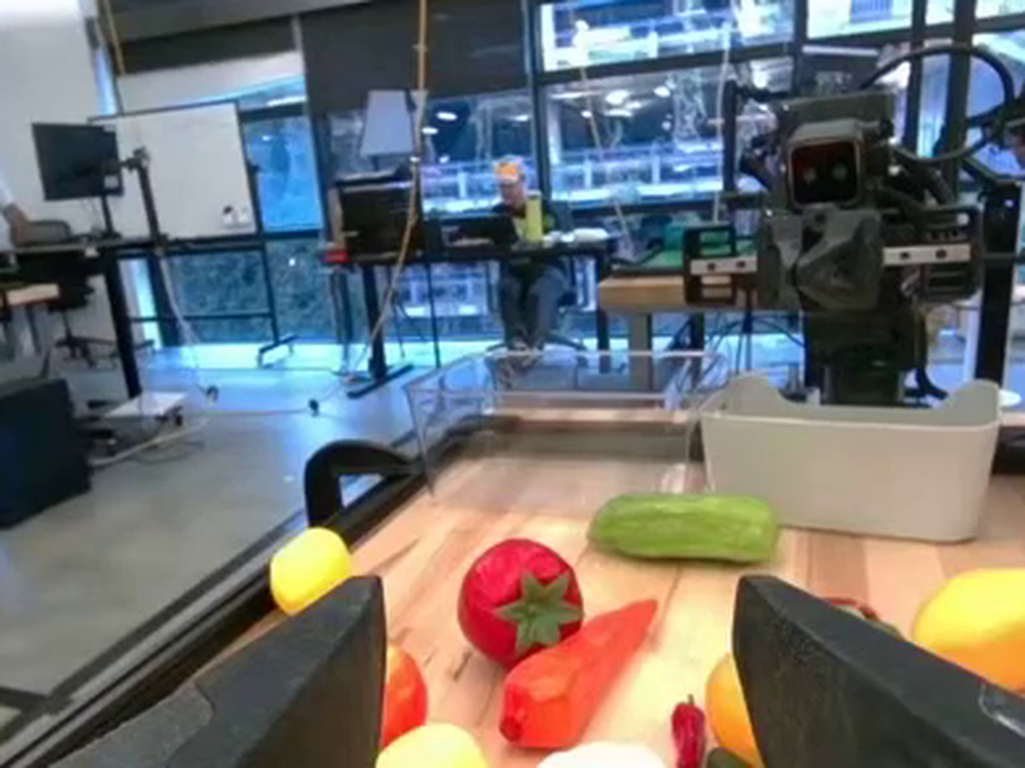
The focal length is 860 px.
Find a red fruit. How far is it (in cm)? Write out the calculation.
Pixel: (521, 603)
Edge pixels: (460, 626), (571, 571)
Size in pixels = sqrt((571 - 460)**2 + (626 - 571)**2) = 124 px
Actual size ~ 6.4 cm
Distance = focal length * actual size / size in pixels = 860 * 6.4 / 124 = 44.4 cm
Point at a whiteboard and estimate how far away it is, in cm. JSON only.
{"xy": [190, 138], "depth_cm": 440.7}
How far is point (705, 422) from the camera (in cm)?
61.4
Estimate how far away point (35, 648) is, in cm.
228.8
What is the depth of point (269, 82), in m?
4.430
